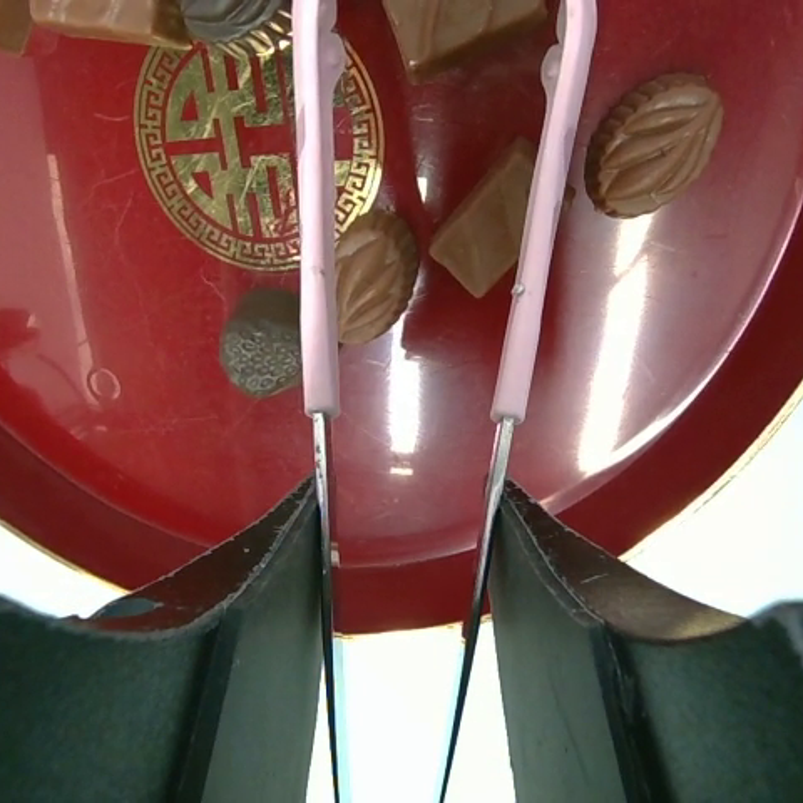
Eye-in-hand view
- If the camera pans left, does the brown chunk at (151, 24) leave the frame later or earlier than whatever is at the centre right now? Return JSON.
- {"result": "later"}
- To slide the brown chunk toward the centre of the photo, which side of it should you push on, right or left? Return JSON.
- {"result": "left"}
